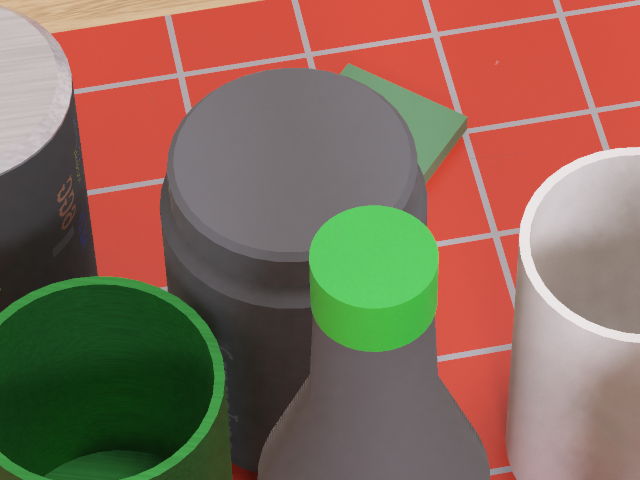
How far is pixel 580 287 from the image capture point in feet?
2.854

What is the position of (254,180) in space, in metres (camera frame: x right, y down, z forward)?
(-0.019, -0.017, 0.803)

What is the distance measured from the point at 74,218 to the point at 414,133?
0.470 feet

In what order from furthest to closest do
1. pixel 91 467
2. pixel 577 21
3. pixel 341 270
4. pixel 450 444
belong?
pixel 577 21, pixel 91 467, pixel 450 444, pixel 341 270

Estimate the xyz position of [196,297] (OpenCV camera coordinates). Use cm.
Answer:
(-3.6, 1.7, 81.5)

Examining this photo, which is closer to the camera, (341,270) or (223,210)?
(341,270)

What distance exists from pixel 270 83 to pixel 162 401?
0.346ft

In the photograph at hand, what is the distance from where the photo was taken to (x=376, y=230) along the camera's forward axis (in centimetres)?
64.6

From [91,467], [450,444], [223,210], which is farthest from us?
[91,467]

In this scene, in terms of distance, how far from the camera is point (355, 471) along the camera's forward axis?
680 mm

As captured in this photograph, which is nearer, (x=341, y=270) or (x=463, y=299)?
(x=341, y=270)

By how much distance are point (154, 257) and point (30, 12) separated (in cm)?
133.0

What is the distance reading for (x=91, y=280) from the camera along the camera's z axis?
81.2 centimetres

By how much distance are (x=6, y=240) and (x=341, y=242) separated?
0.224m

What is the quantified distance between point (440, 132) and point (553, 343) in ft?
0.560

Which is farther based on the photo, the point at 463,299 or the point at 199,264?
the point at 463,299

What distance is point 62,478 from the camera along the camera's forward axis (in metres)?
0.875

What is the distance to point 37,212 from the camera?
0.844 metres

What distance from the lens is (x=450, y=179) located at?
0.951 m

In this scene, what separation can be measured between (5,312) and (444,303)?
0.573 ft

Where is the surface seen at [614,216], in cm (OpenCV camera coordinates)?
(9.0, -0.7, 84.5)

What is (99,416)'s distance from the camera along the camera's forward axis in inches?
34.06

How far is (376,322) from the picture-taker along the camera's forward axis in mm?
637
